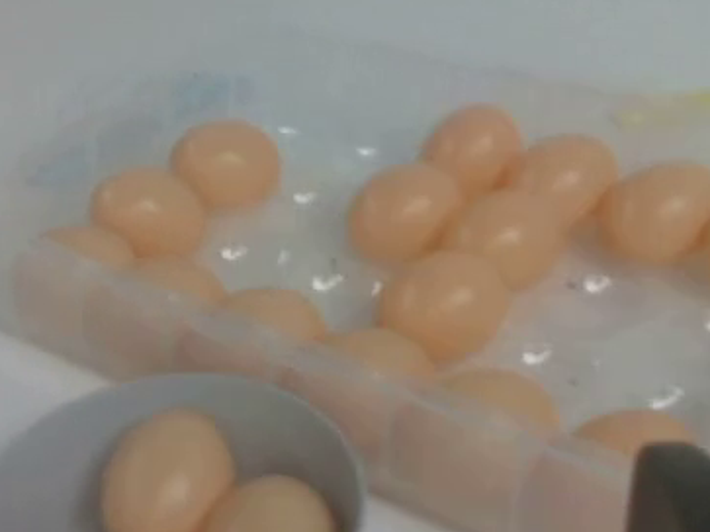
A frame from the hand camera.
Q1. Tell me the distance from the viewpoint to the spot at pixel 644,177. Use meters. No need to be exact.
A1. Roughly 0.51 meters

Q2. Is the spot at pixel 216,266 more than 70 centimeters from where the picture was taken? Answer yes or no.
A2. No

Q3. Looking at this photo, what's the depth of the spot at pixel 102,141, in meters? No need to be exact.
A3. Roughly 0.57 meters

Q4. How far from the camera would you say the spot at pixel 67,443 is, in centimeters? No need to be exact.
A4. Roughly 39 centimeters

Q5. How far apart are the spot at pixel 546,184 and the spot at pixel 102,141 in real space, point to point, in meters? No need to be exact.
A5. Roughly 0.21 meters

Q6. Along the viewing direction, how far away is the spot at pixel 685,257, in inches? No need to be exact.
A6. Roughly 20 inches

